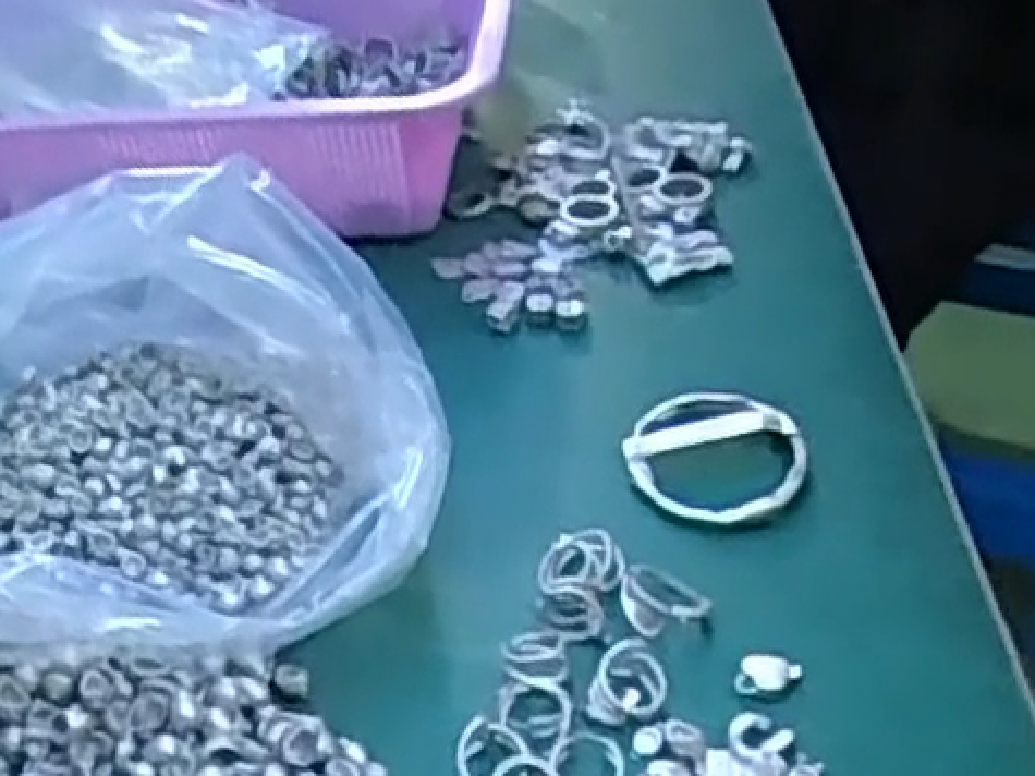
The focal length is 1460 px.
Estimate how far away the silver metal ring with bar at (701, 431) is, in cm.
49.9
